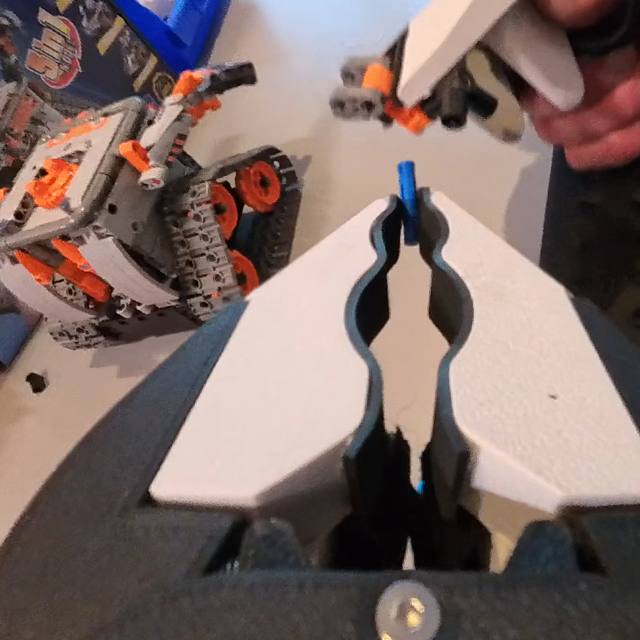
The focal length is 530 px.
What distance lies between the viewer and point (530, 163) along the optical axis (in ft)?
0.947

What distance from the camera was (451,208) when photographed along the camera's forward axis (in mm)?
115

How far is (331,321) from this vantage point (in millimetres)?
91

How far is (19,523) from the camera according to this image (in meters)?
0.072

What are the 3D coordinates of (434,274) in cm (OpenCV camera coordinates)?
(2.4, -1.0, 10.1)

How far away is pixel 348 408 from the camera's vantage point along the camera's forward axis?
77 mm

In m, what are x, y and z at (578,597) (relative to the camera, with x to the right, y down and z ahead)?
(0.025, 0.026, 0.051)

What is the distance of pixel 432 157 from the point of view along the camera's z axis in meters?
0.334

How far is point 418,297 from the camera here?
29.1 cm

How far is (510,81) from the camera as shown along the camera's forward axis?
0.195 meters

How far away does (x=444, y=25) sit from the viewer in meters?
0.133

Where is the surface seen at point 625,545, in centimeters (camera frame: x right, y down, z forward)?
(3.5, 2.5, 5.7)
